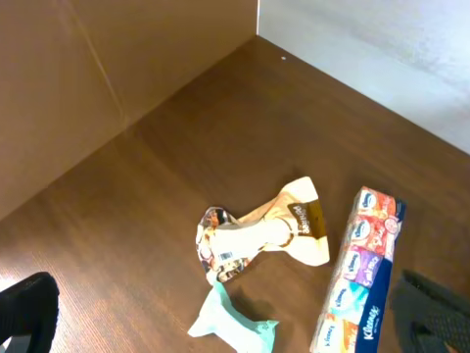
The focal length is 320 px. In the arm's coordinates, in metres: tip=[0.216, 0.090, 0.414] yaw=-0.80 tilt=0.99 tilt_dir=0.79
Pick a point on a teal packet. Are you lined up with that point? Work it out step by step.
Teal packet: pixel (248, 334)
Spot straight below the gripper: (241, 350)
Offset right in the picture ≈ 0.010 m
Offset up in the picture ≈ 0.017 m
Picture right, in the arm's axes = (cos(yaw), sin(yaw)) = (cos(-0.80), sin(-0.80)) = (0.697, -0.717)
Picture up, in the arm's axes = (-sin(yaw), cos(yaw)) = (0.717, 0.697)
Move = offset right × picture right + offset up × picture up = 0.010 × (0.697, -0.717) + 0.017 × (0.717, 0.697) = (0.019, 0.005) m
Goal = tip + move = (0.216, 0.090) + (0.019, 0.005) = (0.235, 0.095) m
Length of the move = √(0.019² + 0.005²) = 0.01965 m
Lined up (within 0.02 m)? 0.01965 < 0.02, so yes
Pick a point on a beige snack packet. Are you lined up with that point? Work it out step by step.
Beige snack packet: pixel (282, 226)
Spot straight below the gripper: (241, 350)
Offset right in the picture ≈ 0.067 m
Offset up in the picture ≈ 0.176 m
Picture right, in the arm's axes = (cos(yaw), sin(yaw)) = (cos(-0.80), sin(-0.80)) = (0.697, -0.717)
Picture up, in the arm's axes = (-sin(yaw), cos(yaw)) = (0.717, 0.697)
Move = offset right × picture right + offset up × picture up = 0.067 × (0.697, -0.717) + 0.176 × (0.717, 0.697) = (0.173, 0.075) m
Goal = tip + move = (0.216, 0.090) + (0.173, 0.075) = (0.389, 0.165) m
Length of the move = √(0.173² + 0.075²) = 0.189 m
Lined up (within 0.02 m)? 0.189 ≥ 0.02, so no
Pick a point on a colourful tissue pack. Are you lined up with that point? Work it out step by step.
Colourful tissue pack: pixel (352, 313)
Spot straight below the gripper: (241, 350)
Offset right in the picture ≈ 0.152 m
Offset up in the picture ≈ 0.043 m
Picture right, in the arm's axes = (cos(yaw), sin(yaw)) = (cos(-0.80), sin(-0.80)) = (0.697, -0.717)
Picture up, in the arm's axes = (-sin(yaw), cos(yaw)) = (0.717, 0.697)
Move = offset right × picture right + offset up × picture up = 0.152 × (0.697, -0.717) + 0.043 × (0.717, 0.697) = (0.137, -0.079) m
Goal = tip + move = (0.216, 0.090) + (0.137, -0.079) = (0.353, 0.011) m
Length of the move = √(0.137² + (-0.079)²) = 0.158 m
Lined up (within 0.02 m)? 0.158 ≥ 0.02, so no
